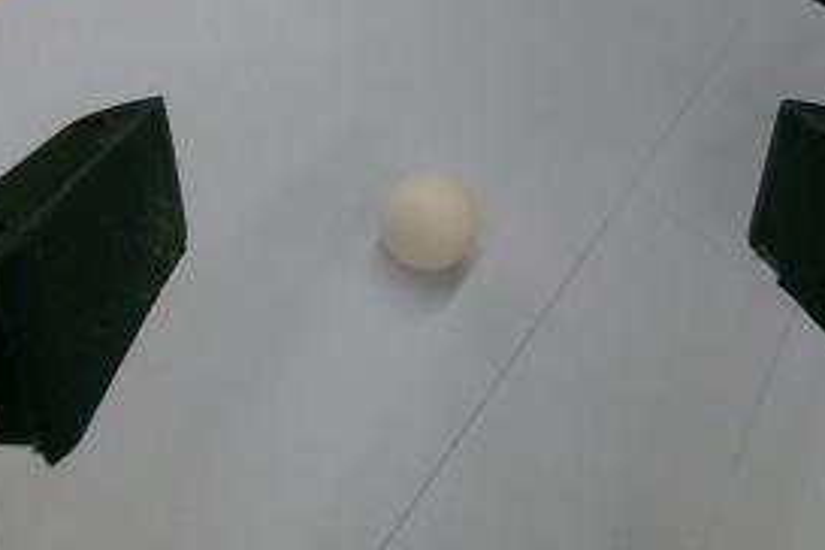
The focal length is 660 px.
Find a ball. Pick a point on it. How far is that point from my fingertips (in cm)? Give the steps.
Where the fingertips would meet: pixel (454, 158), depth ~ 10.8 cm
Ball: pixel (427, 222), depth ~ 25.1 cm
Ahead = object depth - fingertip depth = 25.1 - 10.8 = 14.3 cm
Right of the fingertips ~ -0.4 cm
Down from the fingertips ~ 1.8 cm
Total distance = sqrt(ahead**2 + right**2 + down**2) = sqrt(14.3**2 + (-0.4)**2 + 1.8**2) = 14.4 cm
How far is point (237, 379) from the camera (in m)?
0.237
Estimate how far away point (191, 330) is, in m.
0.243
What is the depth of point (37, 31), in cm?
31.1
